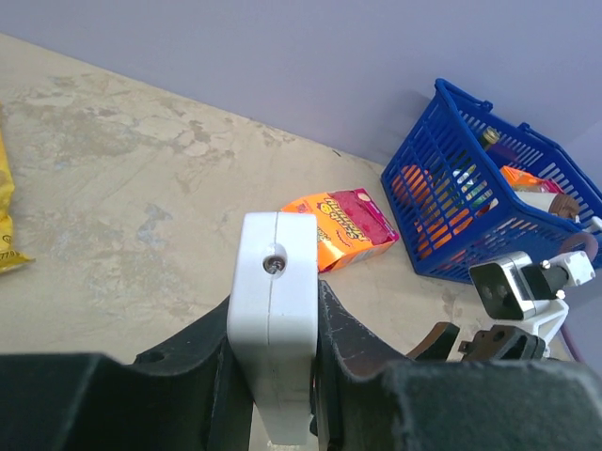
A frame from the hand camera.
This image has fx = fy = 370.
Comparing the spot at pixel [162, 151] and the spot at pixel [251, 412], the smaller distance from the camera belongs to the spot at pixel [251, 412].
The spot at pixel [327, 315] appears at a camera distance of 0.10 meters.
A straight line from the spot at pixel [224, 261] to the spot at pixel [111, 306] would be 0.13 meters long.
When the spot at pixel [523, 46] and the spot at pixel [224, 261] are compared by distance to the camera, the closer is the spot at pixel [224, 261].
